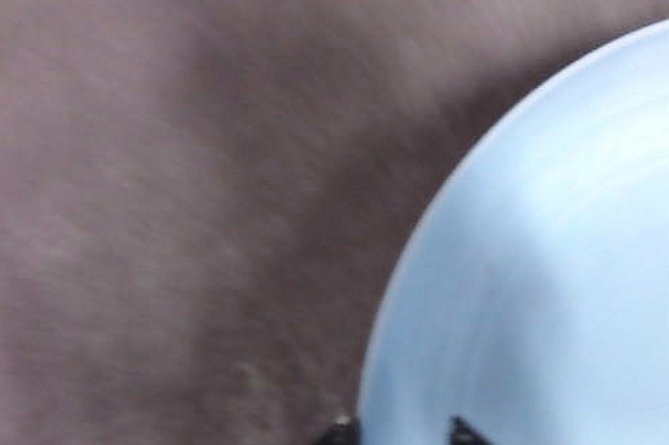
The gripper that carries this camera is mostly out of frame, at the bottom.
Laterally, the plate located at [611, 327] lies away from the gripper tips by 5.9 cm to the right.
From the viewpoint of this photo, the plate located at [611, 327] is 17.5 cm away.
